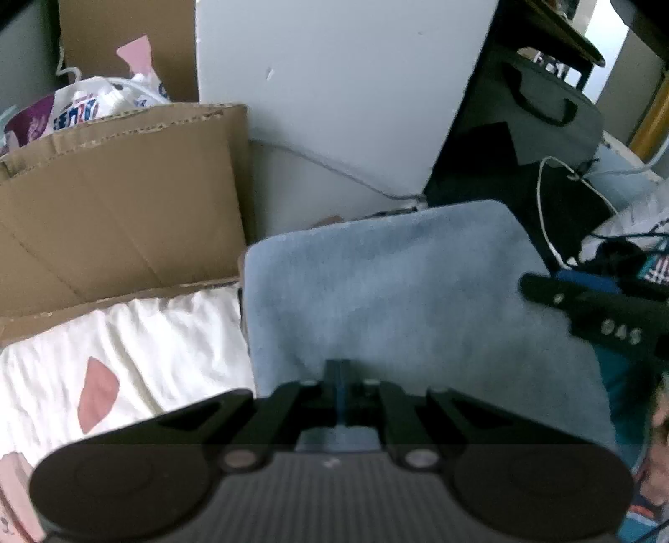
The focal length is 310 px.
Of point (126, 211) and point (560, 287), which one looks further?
point (126, 211)

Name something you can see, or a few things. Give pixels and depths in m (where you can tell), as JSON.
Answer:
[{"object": "brown cardboard box", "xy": [117, 217], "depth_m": 0.215}, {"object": "light blue garment", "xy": [402, 293]}, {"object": "plastic bag", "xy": [92, 105]}, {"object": "white panel", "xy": [335, 84], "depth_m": 0.213}]

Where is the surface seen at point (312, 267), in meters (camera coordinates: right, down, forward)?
(-0.016, -0.014, 0.184)

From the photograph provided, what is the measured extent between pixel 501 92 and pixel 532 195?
212 mm

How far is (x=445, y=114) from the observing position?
26.6 cm

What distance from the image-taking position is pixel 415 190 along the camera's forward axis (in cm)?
34.7

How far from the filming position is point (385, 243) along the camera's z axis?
198 mm

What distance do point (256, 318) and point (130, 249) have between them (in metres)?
0.18

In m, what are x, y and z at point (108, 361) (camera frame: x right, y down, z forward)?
(-0.221, 0.067, 0.234)

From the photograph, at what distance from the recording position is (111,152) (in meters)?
0.16

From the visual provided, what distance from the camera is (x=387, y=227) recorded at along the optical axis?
20.3cm

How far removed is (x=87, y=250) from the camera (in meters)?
0.23

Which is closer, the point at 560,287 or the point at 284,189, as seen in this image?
the point at 560,287

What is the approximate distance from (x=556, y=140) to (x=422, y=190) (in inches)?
14.85

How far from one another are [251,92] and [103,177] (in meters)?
0.13

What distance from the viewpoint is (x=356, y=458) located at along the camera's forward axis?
0.201 ft

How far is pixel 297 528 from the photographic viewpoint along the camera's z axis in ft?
0.13

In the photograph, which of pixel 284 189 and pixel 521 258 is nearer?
pixel 521 258
